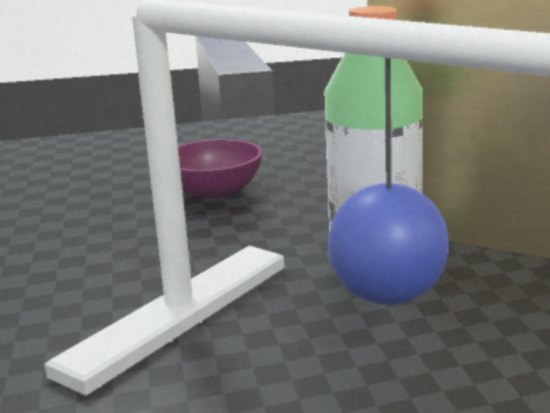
How much extra distance from the camera does the point at (483, 290) have compared with the ball seen at (388, 243)? (in cm) Format: JSON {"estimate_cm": 14.5}
If you measured straight from the ball seen at (388, 243) to the point at (483, 290) with a ruler, what would you get? (in cm) Format: JSON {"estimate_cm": 17.1}
Quick one: the point at (340, 213) or the point at (74, 317), which is farther out from the camera? Format: JSON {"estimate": "point at (74, 317)"}
Can you tell how far the point at (195, 255) is from the camera? (in cm) Format: JSON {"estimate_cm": 55.5}
Find the distance between the point at (443, 283) and the camera. (in cm) Format: JSON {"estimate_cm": 49.1}
